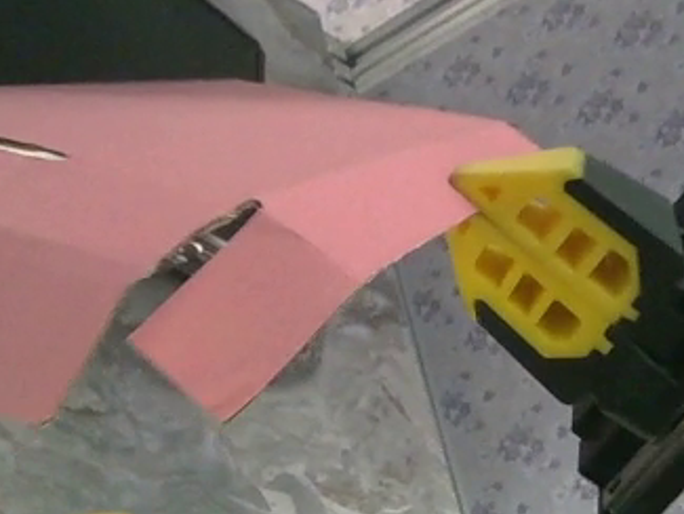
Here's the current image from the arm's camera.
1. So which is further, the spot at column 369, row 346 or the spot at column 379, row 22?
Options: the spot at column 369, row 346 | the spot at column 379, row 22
the spot at column 379, row 22
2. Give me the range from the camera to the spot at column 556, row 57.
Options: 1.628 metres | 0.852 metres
0.852 metres
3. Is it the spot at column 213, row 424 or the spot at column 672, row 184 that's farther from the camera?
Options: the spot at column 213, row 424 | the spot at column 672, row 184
the spot at column 672, row 184
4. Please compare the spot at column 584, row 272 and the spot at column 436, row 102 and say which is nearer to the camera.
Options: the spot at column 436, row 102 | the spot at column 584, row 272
the spot at column 584, row 272
